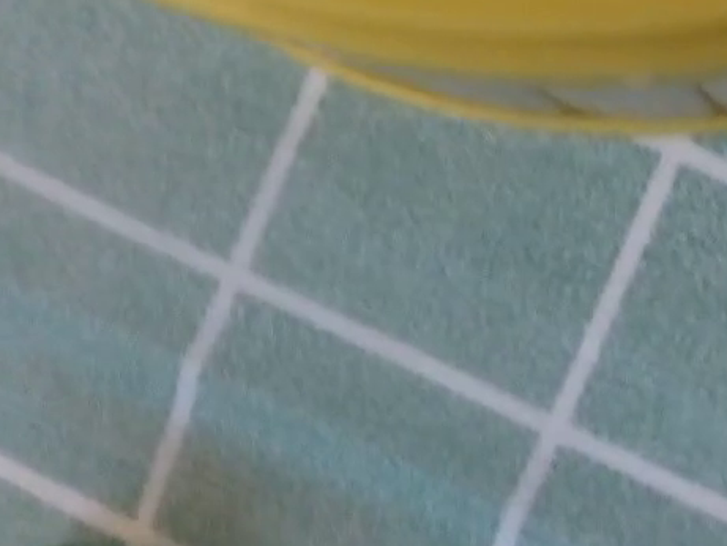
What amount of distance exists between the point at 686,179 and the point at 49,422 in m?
0.097

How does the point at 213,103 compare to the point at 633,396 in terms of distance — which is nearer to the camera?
the point at 633,396

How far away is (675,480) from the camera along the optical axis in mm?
182

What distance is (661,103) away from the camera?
154 millimetres

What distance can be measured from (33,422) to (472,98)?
0.083 metres

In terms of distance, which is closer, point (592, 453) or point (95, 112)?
point (592, 453)

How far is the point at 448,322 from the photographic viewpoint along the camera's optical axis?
0.193 meters

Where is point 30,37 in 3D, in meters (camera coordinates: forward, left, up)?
(0.214, 0.045, 0.032)

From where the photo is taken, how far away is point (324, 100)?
199mm

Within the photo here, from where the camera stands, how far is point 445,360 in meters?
0.193

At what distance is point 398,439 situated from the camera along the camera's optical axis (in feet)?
0.641

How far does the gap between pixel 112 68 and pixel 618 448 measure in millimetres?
87

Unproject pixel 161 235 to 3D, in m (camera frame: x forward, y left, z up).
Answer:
(0.207, 0.027, 0.005)

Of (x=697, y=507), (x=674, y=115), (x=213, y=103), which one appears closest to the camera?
(x=674, y=115)

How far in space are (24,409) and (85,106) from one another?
4.3 cm

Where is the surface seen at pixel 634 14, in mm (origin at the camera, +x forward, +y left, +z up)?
(118, -22, 21)

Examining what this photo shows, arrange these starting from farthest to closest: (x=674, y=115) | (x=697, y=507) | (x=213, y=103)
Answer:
(x=213, y=103) > (x=697, y=507) > (x=674, y=115)

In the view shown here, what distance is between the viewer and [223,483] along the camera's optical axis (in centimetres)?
20.5

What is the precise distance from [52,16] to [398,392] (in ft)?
0.232

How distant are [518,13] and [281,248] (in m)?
0.085

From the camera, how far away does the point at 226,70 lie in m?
0.204

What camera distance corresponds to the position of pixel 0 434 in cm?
21.7
